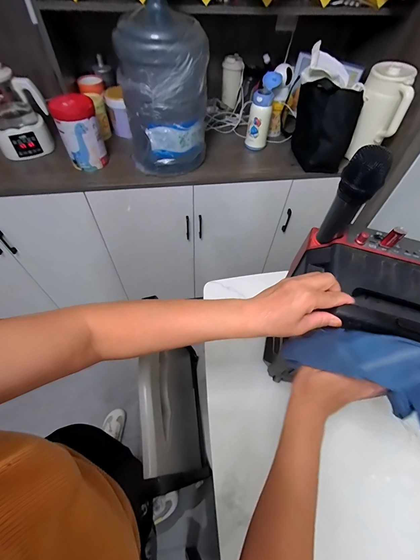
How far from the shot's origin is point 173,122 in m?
0.809

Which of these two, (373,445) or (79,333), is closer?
(79,333)

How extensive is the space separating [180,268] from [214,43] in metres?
0.965

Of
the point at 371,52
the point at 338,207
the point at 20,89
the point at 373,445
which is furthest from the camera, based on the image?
the point at 371,52

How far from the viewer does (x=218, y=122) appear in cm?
117.7

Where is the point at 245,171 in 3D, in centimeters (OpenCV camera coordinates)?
(13.4, -41.3, 101.1)

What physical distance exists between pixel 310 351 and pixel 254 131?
3.050 feet

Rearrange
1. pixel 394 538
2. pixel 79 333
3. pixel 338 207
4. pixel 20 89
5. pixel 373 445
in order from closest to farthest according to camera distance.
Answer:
1. pixel 79 333
2. pixel 338 207
3. pixel 394 538
4. pixel 373 445
5. pixel 20 89

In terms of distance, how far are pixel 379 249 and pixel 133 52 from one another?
0.761 m

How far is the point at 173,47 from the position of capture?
2.170ft

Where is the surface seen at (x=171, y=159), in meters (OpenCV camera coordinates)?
(-0.131, -0.407, 0.897)

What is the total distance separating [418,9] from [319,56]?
0.400 metres

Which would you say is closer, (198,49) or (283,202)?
(198,49)

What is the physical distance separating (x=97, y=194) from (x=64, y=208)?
0.149 metres

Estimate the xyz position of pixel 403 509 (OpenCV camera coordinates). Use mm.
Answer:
(438, 518, 600)

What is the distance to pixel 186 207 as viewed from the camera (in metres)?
1.039

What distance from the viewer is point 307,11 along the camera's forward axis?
86.9 cm

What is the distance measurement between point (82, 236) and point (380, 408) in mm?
1179

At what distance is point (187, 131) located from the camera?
33.55 inches

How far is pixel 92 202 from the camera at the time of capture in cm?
95.7

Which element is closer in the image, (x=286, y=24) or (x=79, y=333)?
(x=79, y=333)

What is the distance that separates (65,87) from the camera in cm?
97.6

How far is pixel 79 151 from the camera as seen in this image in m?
0.875
